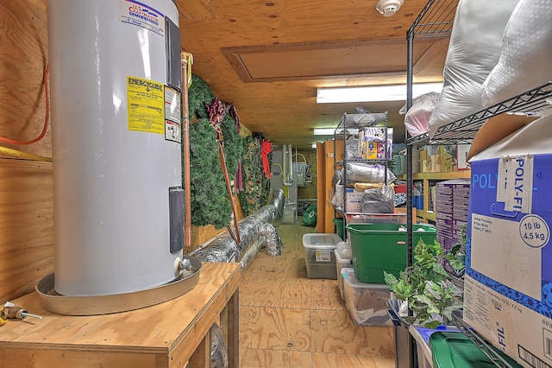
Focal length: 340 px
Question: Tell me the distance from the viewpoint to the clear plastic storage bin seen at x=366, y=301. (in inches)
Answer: Around 86.8 in

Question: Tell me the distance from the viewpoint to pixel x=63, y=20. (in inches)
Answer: Around 35.8 in

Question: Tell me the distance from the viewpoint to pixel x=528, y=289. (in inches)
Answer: Around 27.0 in

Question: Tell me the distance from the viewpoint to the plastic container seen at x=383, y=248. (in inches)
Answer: Around 84.9 in

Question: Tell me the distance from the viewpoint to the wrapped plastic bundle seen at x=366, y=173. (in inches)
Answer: Around 118.3 in

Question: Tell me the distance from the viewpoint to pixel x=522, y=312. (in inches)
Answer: Around 27.4 in

